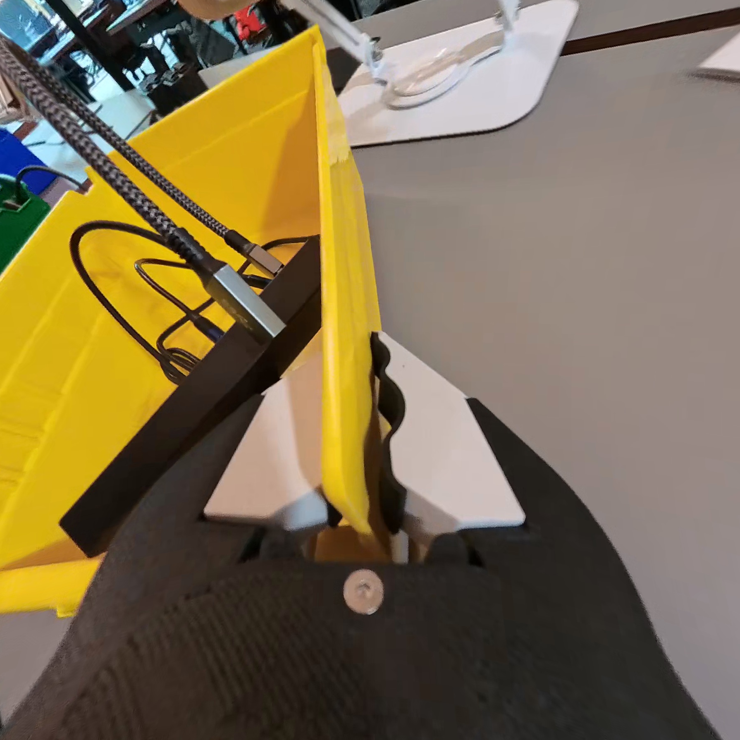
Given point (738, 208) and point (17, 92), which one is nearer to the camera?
point (738, 208)

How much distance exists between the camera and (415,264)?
0.228m

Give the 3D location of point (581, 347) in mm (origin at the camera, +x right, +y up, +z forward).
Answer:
(103, 12, 164)

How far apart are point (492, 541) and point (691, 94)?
298mm

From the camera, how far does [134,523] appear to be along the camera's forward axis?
2.48 inches

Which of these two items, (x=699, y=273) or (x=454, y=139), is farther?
(x=454, y=139)

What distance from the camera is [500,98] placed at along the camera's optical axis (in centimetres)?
26.2

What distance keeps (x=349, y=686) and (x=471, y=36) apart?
0.464 meters

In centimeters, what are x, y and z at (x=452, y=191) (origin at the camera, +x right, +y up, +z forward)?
(6.1, 13.3, 24.4)

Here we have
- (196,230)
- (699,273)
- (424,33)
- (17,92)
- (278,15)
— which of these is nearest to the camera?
(699,273)

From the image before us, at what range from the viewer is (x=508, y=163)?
9.21 inches

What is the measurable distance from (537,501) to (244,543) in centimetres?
5.7

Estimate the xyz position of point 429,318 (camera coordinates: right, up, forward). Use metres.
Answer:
(0.037, 0.033, 0.205)

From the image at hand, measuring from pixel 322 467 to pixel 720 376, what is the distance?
16.8 cm

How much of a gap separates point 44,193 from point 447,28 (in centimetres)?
89.7

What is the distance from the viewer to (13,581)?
0.447 ft

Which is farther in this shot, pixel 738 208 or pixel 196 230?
pixel 196 230

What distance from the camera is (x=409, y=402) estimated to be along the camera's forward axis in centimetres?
9.3

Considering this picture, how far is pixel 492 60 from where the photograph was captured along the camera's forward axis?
28.7cm

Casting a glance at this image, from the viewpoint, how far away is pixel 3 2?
3.651 meters

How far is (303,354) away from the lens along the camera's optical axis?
20.5 cm

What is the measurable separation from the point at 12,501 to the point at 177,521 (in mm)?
175

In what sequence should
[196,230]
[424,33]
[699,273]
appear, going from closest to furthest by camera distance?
[699,273]
[196,230]
[424,33]
